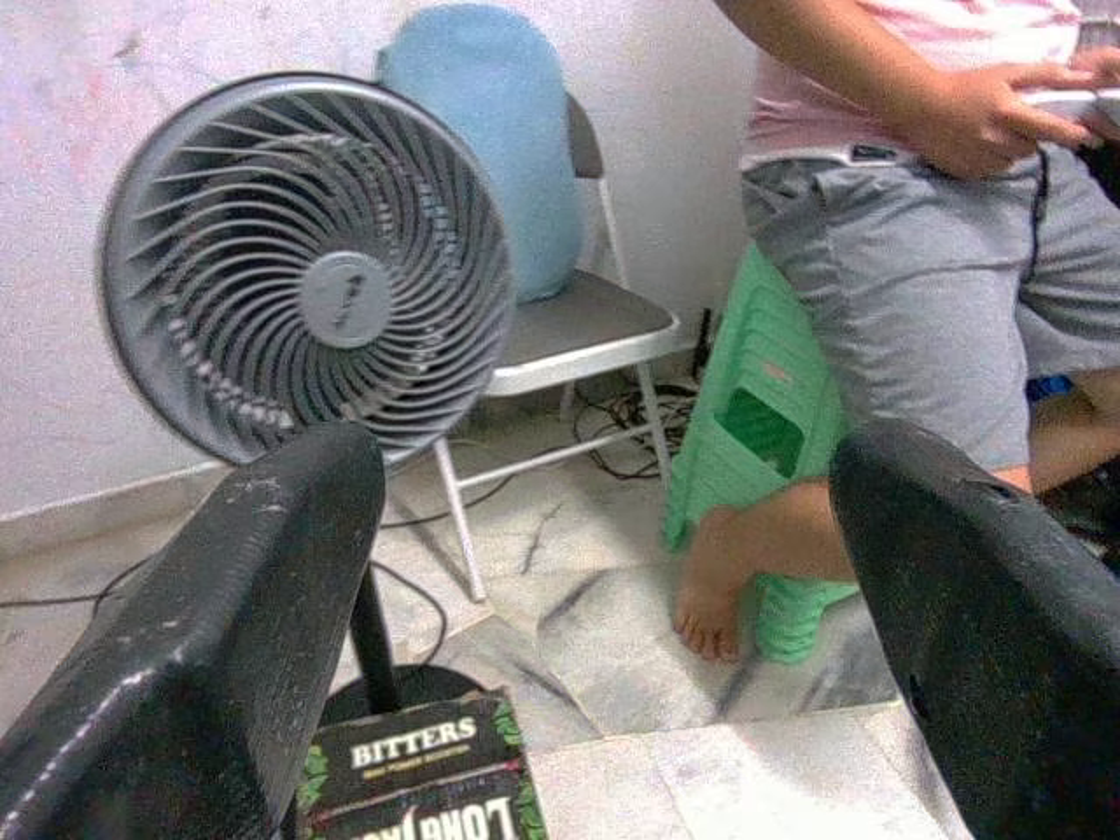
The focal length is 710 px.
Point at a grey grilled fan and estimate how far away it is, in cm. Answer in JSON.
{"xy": [305, 266], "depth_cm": 45.4}
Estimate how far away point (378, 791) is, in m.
0.714
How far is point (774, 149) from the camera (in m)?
0.800
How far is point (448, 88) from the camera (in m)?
1.032
